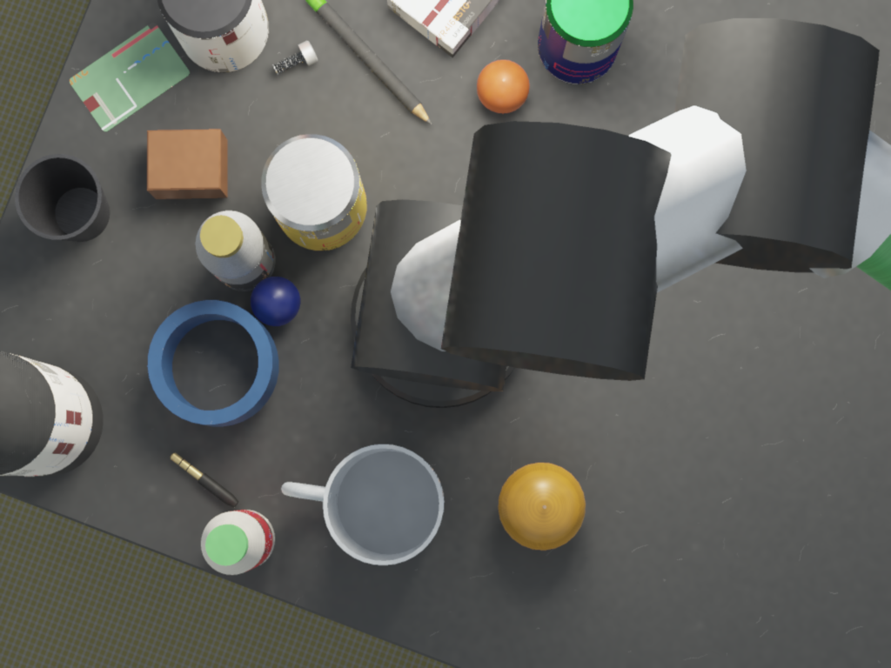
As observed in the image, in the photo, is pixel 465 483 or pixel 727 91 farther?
pixel 465 483

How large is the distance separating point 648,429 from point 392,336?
293 mm

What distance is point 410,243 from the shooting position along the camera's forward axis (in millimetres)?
1092

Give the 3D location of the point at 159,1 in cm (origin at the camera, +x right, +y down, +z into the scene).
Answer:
(-21.7, -25.3, 121.2)

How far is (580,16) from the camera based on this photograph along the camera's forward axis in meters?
1.195

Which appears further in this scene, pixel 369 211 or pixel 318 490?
pixel 369 211

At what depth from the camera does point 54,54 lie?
1.952 metres

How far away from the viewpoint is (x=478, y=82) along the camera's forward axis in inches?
50.59

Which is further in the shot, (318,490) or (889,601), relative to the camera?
(889,601)

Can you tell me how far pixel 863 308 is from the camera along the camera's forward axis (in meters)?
1.297

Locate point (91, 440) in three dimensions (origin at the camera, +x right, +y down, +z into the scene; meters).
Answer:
(-0.280, 0.084, 1.263)

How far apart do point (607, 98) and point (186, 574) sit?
871 mm

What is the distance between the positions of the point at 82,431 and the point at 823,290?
23.64 inches

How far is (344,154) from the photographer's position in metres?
1.198

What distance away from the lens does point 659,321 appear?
129.6cm

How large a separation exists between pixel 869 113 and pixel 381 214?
0.372m

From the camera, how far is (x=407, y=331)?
1.083m
